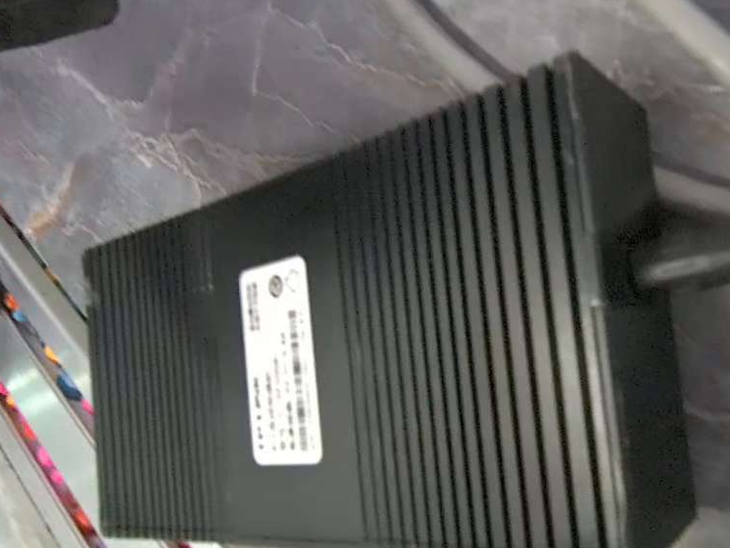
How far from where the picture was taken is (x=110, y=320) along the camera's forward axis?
175mm

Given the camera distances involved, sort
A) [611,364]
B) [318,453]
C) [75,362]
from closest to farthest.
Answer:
[611,364]
[318,453]
[75,362]

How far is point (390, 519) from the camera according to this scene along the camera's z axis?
112 mm

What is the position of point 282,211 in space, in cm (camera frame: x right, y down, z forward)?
(-1.4, -1.1, 13.4)

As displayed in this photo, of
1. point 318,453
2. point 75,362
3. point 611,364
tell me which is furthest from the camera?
point 75,362

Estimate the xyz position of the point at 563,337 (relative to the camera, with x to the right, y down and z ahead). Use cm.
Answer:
(2.8, 0.8, 8.8)

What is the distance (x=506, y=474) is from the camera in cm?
9.5

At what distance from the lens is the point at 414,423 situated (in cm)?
10.8

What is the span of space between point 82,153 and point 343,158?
154mm

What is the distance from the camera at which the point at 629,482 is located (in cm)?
8.2

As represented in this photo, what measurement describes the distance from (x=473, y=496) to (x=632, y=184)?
52 millimetres

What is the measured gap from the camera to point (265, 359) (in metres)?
0.14

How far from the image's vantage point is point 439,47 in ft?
0.45

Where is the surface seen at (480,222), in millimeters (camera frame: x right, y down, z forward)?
(18, -7, 99)

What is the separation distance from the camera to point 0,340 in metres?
0.29

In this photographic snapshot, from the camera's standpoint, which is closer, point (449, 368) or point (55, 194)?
point (449, 368)

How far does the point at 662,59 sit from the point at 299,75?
0.311 feet

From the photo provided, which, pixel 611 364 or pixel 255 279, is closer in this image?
pixel 611 364

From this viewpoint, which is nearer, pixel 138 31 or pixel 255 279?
pixel 255 279

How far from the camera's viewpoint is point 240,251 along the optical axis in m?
0.14

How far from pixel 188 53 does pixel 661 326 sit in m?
0.16

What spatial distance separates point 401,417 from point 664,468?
0.04m
